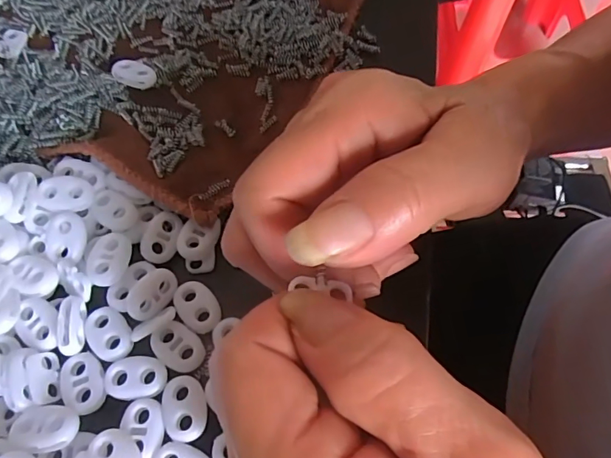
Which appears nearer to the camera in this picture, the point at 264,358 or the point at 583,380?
the point at 264,358

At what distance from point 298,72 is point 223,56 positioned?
0.138 feet

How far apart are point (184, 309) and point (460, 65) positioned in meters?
1.02

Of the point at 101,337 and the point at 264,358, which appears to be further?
the point at 101,337

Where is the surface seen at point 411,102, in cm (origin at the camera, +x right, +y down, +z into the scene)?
(3.1, -3.7, 13.8)

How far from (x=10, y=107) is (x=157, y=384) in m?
0.16

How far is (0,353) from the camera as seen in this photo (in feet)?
0.57

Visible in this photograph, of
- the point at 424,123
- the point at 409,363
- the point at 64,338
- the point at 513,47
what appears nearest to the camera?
the point at 409,363

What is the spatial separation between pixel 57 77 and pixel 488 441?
0.824ft

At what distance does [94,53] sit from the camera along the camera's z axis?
0.844 ft

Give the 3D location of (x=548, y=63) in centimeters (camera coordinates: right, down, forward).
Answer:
(9.9, -6.7, 19.2)

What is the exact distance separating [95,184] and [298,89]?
110 millimetres

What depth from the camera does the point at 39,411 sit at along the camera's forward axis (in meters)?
0.17

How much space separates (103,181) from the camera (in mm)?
207

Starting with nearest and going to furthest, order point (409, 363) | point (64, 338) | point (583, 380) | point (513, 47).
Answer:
1. point (409, 363)
2. point (64, 338)
3. point (583, 380)
4. point (513, 47)

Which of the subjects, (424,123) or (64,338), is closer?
(424,123)

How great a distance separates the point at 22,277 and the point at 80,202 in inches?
1.44

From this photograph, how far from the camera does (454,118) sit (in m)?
0.14

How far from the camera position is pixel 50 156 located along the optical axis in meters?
0.22

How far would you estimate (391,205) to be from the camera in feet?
0.40

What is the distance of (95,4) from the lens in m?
0.27

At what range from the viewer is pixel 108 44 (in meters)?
0.26

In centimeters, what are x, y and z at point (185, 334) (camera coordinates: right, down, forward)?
(-4.6, 4.0, 18.1)
